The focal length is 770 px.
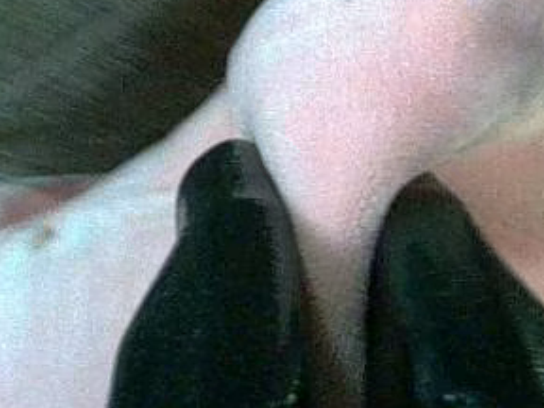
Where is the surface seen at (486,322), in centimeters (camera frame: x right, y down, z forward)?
(1.8, 1.0, 6.8)

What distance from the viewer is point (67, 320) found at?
12.7 cm

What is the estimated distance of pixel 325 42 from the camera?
0.266 feet

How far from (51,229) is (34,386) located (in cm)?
3.4

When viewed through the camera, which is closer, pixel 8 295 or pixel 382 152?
pixel 382 152

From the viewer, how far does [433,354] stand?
0.066 m

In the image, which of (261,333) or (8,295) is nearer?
(261,333)

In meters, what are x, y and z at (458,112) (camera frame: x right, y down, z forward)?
(0.019, -0.010, 0.079)

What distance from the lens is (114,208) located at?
0.457ft

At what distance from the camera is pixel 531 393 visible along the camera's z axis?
6.4 cm

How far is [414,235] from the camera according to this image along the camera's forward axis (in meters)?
0.073

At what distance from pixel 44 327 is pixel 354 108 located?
7.8cm

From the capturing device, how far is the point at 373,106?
7.7cm

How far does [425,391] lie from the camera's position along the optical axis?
6.5 centimetres

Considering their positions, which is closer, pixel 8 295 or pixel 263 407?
pixel 263 407

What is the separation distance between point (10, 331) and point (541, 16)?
0.105 m

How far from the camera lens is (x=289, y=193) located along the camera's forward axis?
7.9cm

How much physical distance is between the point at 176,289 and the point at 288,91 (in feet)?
0.083

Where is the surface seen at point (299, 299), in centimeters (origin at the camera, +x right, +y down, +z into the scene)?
(0.2, 0.8, 6.9)
